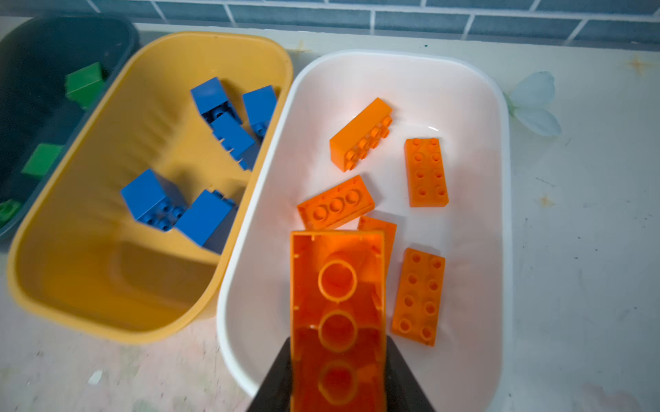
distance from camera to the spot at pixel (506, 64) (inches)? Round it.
10 inches

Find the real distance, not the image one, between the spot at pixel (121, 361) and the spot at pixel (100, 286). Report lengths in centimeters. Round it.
6 centimeters

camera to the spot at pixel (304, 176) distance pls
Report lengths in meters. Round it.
0.22 meters

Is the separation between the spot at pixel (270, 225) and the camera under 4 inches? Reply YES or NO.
NO

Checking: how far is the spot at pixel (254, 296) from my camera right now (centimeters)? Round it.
17 centimeters

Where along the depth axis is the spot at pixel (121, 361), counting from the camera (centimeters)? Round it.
20 centimeters

